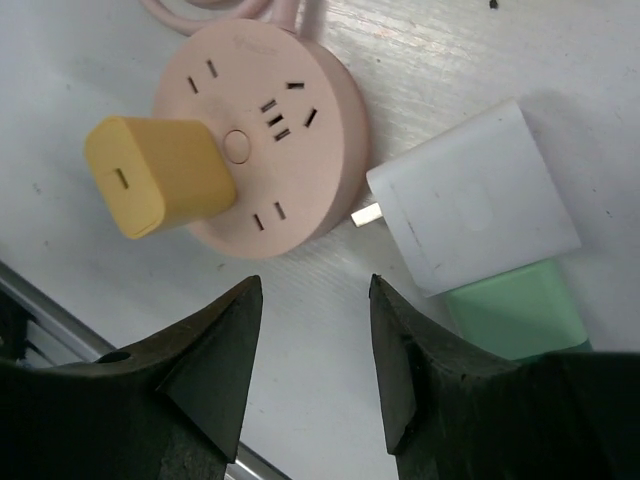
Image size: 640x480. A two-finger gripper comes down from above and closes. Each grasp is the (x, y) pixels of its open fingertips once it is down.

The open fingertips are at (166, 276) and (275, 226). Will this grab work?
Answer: No

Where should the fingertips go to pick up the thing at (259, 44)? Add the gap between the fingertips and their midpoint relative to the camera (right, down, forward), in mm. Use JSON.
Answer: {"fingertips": [[151, 75], [201, 266]], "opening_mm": 83, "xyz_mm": [-64, -27, 167]}

